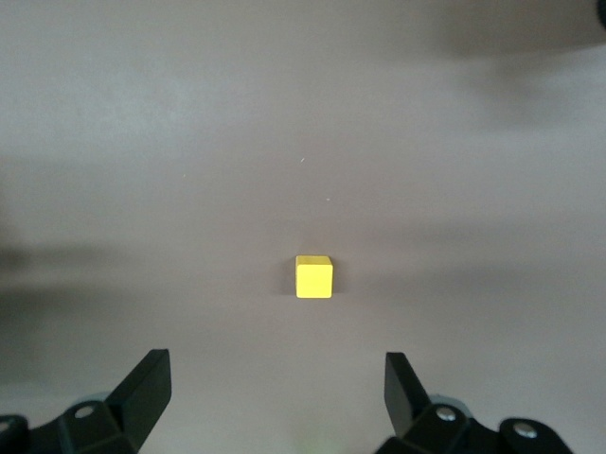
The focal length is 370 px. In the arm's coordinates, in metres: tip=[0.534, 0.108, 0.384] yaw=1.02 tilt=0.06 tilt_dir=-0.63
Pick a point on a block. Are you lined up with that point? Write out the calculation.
Block: pixel (312, 278)
Where the gripper would land: (296, 221)
Error right in the picture ≈ 0.022 m
Error up in the picture ≈ -0.074 m
Picture right, in the arm's axes = (cos(yaw), sin(yaw)) = (cos(1.02), sin(1.02)) = (0.523, 0.852)
Picture up, in the arm's axes = (-sin(yaw), cos(yaw)) = (-0.852, 0.523)
Move = error right · picture right + error up · picture up = 0.022 · (0.523, 0.852) + (-0.074) · (-0.852, 0.523) = (0.075, -0.020) m
Goal = tip + move = (0.534, 0.108) + (0.075, -0.020) = (0.609, 0.088) m
Distance to move = √(0.075² + (-0.020)²) = 0.078 m
Lined up (within 0.02 m)? 0.078 ≥ 0.02, so no
